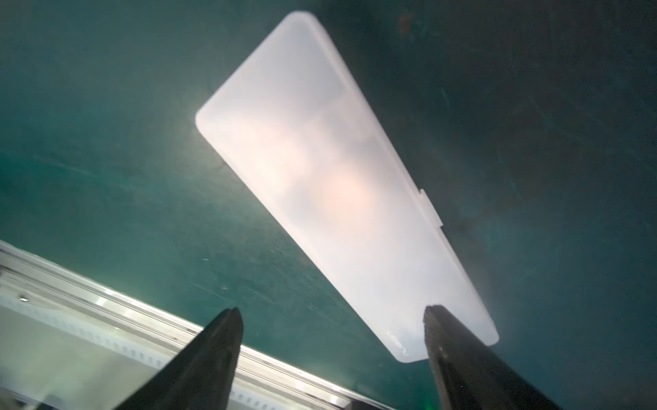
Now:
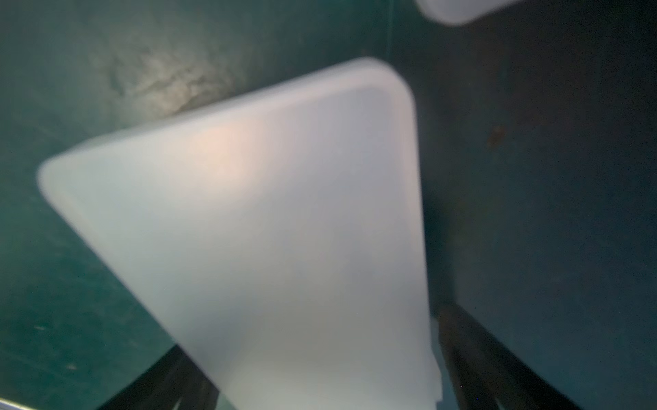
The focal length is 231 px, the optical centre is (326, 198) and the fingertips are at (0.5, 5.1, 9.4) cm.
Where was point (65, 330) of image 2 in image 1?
[217, 258]
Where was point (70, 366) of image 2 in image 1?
[224, 287]
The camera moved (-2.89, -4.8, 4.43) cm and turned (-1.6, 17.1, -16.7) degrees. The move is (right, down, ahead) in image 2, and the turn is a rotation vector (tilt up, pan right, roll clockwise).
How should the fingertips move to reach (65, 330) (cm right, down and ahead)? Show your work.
Same point in image 1: (217, 258)
Lens distortion: small
With the camera's turn undone = (217, 258) rotated by (1.6, -17.1, 16.7) degrees = (101, 211)
Parallax in y = 211 − 330 = -119 px
Pixels from centre = 211 − 198 = 13 px
Depth = (focal length × move down − pixels from centre × move ahead) ÷ parallax = (231 × (-4.8) − 13 × 4.43) ÷ (-119) = (-1108.8 − 57.59) ÷ (-119) = -1166.39 ÷ (-119) = 9.8 cm
Right of the camera ≈ -11.2 cm
Down from the camera ≈ 5.3 cm
Offset = (right, down, depth) − fingertips = (-11.2, 5.3, 9.8) − (0.5, 5.1, 9.4) = (-11.7, 0.2, 0.4) cm
Between the fingers? no
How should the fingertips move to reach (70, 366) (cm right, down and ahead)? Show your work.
Same point in image 1: (224, 287)
Lens distortion: small
With the camera's turn undone = (224, 287) rotated by (1.6, -17.1, 16.7) degrees = (101, 248)
Parallax in y = 248 − 366 = -118 px
Pixels from centre = 248 − 198 = 50 px
Depth = (focal length × move down − pixels from centre × move ahead) ÷ parallax = (231 × (-4.8) − 50 × 4.43) ÷ (-118) = (-1108.8 − 221.5) ÷ (-118) = -1330.3 ÷ (-118) = 11.3 cm
Right of the camera ≈ -12.6 cm
Down from the camera ≈ 7.7 cm
Offset = (right, down, depth) − fingertips = (-12.6, 7.7, 11.3) − (0.5, 5.1, 9.4) = (-13.1, 2.6, 1.9) cm
Between the fingers? no
